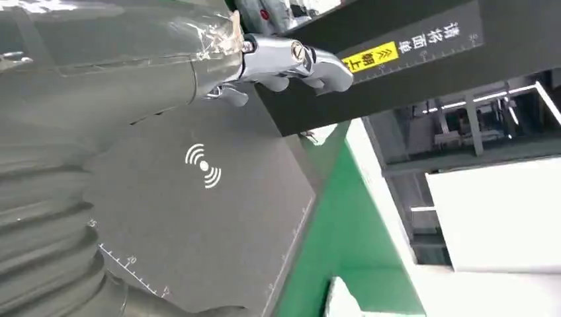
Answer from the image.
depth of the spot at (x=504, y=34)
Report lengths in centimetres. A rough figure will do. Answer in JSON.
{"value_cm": 29}
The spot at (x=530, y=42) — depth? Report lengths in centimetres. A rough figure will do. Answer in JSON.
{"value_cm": 28}
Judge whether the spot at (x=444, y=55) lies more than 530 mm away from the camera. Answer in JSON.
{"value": false}
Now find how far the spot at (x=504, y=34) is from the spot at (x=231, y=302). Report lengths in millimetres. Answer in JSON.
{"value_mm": 411}
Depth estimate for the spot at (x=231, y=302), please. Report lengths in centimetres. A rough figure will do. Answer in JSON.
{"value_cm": 34}
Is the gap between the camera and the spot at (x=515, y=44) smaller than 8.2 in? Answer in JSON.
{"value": false}
